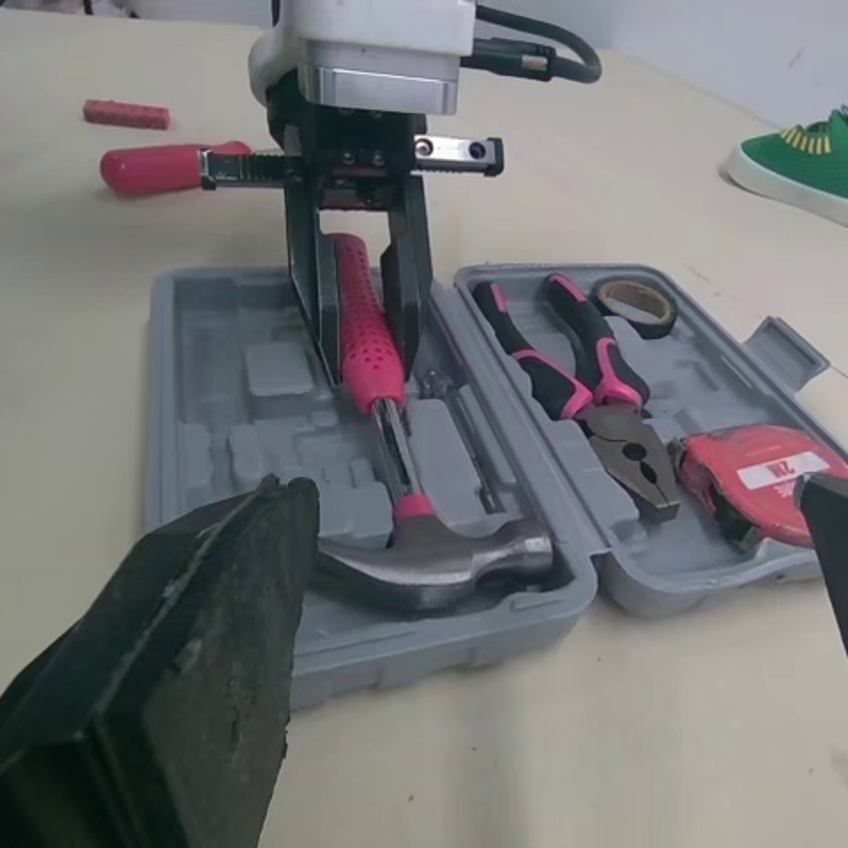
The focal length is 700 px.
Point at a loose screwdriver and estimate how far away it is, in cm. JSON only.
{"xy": [163, 170], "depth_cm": 37.1}
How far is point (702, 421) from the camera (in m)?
0.268
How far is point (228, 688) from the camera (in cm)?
6.5
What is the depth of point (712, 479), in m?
0.236
